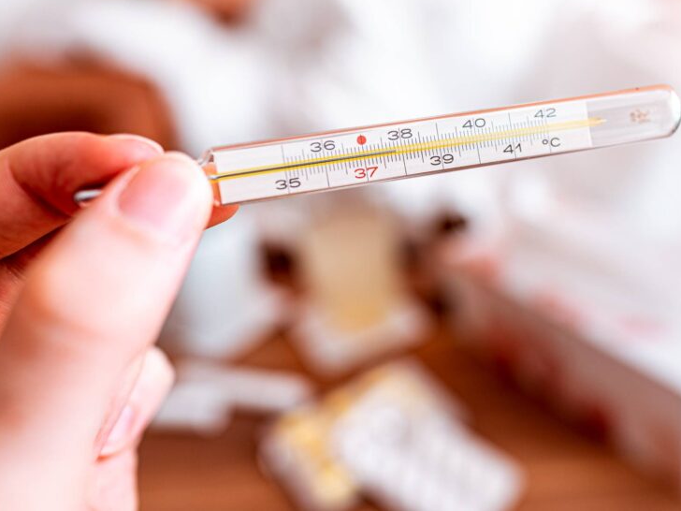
- Can u tell how long the mercury thermometer is
Give it in inches.
- 4.8 in
- How far should the jaws open to grab the mercury thermometer (inches)?
- 0.4 in
- How far from the camera would you say the mercury thermometer is (inches)?
- 6.6 in
